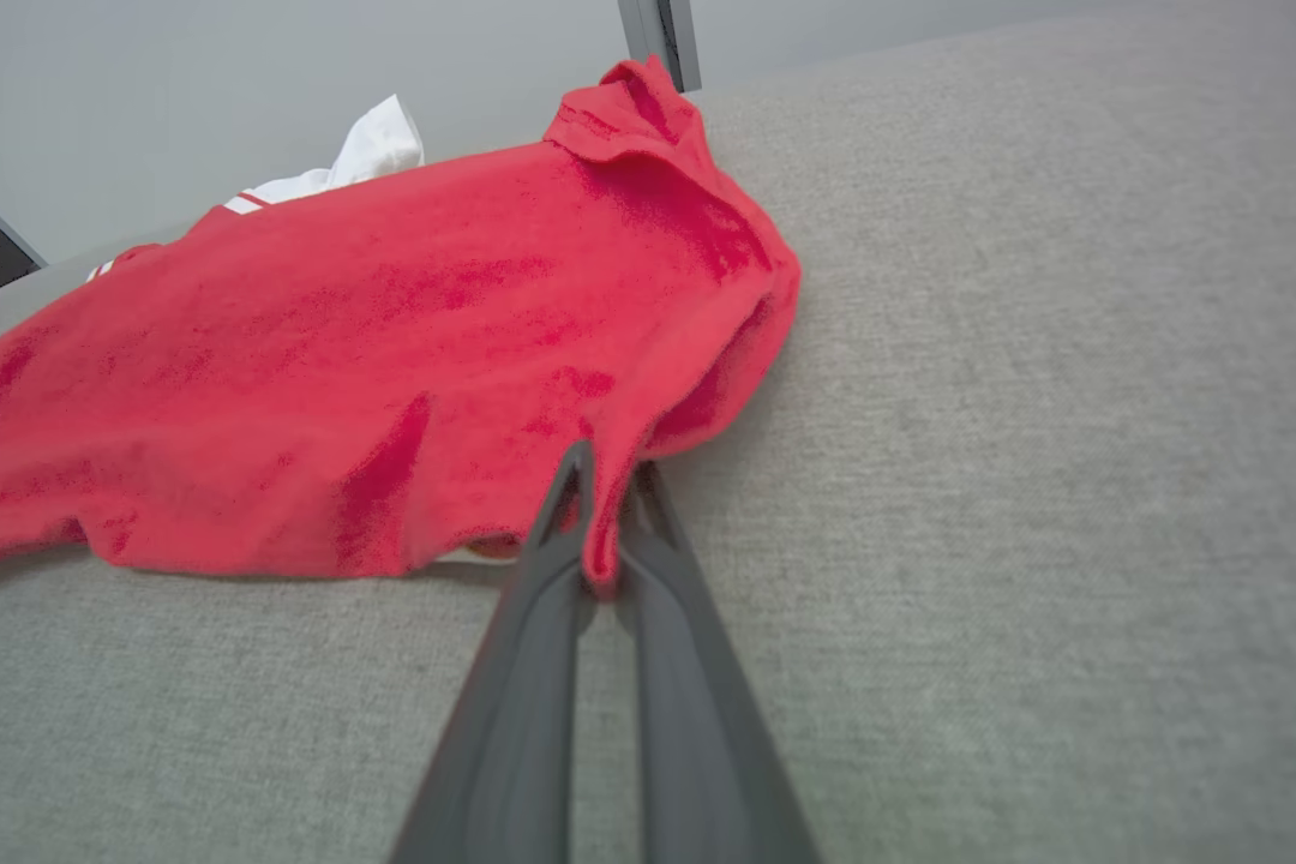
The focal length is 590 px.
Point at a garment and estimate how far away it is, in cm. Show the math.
Pixel: (293, 406)
Opposite edges: (65, 542), (792, 257)
Size in pixels = sqrt((792 - 65)^2 + (542 - 257)^2) = 781 px
True size ≈ 23.5 cm
Depth = focal length * true size / size in pixels = 590 * 23.5 / 781 = 17.8 cm
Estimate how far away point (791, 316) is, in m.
0.147
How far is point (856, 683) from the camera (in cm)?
10.0
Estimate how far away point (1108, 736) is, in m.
0.086
